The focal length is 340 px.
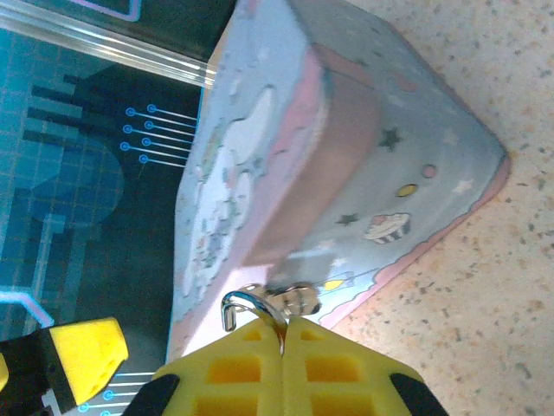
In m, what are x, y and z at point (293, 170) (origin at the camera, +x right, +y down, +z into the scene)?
(0.004, -0.010, 0.087)

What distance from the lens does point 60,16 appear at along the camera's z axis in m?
0.627

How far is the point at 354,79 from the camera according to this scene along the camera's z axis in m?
0.085

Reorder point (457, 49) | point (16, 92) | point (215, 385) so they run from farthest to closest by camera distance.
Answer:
point (16, 92), point (457, 49), point (215, 385)

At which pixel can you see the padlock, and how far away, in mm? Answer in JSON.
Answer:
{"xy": [296, 300], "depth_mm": 133}

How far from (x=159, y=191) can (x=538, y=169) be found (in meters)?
0.702

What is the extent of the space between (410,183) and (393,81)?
31 millimetres

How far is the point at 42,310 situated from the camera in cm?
61.4

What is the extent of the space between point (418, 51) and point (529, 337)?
12.6cm

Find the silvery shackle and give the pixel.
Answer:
(232, 305)

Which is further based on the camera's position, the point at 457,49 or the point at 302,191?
the point at 457,49

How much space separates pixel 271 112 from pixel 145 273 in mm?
669

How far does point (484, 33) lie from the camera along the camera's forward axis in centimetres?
12.7

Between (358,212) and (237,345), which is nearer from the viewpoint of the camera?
(237,345)

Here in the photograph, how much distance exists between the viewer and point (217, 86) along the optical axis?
18.2 centimetres

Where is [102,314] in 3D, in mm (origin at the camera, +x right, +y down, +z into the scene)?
(-342, 199, 654)

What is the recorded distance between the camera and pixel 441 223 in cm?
12.1

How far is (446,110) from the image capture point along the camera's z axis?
10.8 cm

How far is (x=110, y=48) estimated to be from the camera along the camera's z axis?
2.214 ft
